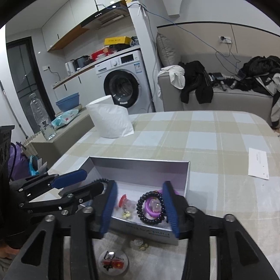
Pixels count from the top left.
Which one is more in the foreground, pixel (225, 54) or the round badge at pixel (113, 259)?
The round badge at pixel (113, 259)
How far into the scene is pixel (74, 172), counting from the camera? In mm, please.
About 176 mm
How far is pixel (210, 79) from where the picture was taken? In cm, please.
About 108.3 cm
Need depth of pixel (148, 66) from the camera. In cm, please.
About 123.4 cm
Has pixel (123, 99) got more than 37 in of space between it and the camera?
Yes
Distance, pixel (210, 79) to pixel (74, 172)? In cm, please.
About 137.3 cm
